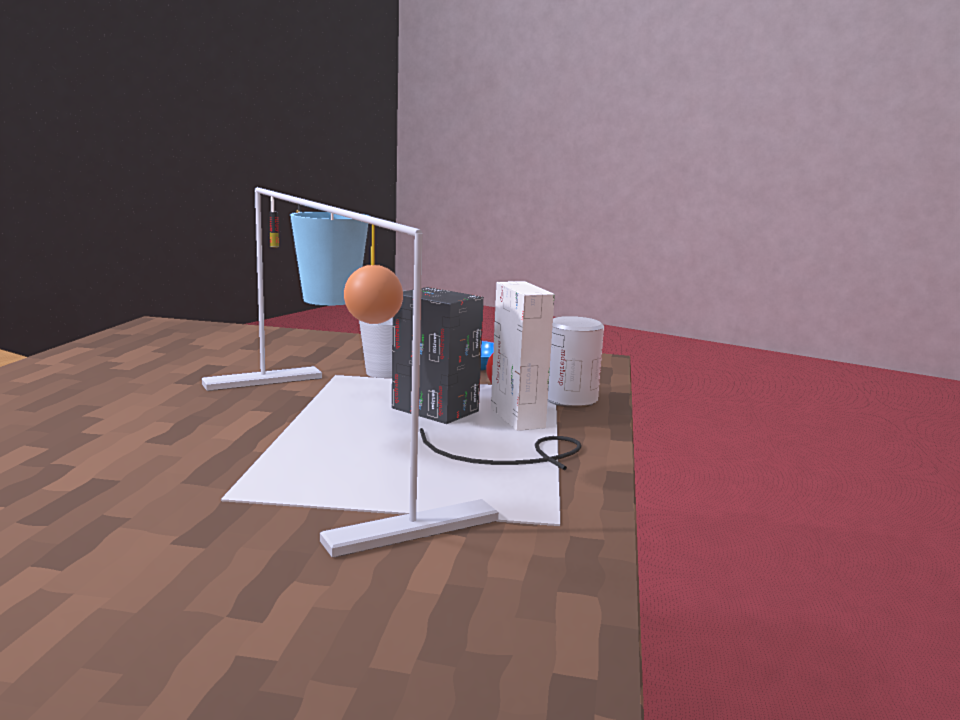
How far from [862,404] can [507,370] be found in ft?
9.23

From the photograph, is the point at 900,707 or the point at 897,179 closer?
the point at 900,707

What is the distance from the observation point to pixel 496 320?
101.8 cm

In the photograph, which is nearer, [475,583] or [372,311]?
[475,583]

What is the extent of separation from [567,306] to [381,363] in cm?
364.7

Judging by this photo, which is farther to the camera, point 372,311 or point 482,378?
point 482,378

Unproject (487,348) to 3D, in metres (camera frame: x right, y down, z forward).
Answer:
(0.012, -0.018, 1.288)

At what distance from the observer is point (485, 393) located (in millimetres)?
1117

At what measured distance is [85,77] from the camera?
3.31 m

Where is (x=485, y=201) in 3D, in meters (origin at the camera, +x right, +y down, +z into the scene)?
(0.033, -0.960, 4.882)

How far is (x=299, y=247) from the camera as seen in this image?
0.85 metres

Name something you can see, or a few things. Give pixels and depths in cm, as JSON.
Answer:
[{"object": "box", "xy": [439, 354], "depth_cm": 97.3}, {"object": "cup", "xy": [327, 254], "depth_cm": 83.6}]

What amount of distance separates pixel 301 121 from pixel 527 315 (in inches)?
149.71

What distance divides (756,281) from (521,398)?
349.8 cm

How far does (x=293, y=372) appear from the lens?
114.3 cm

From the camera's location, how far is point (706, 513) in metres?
2.27

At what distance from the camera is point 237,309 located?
421.9cm

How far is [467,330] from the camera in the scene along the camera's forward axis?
0.99 m
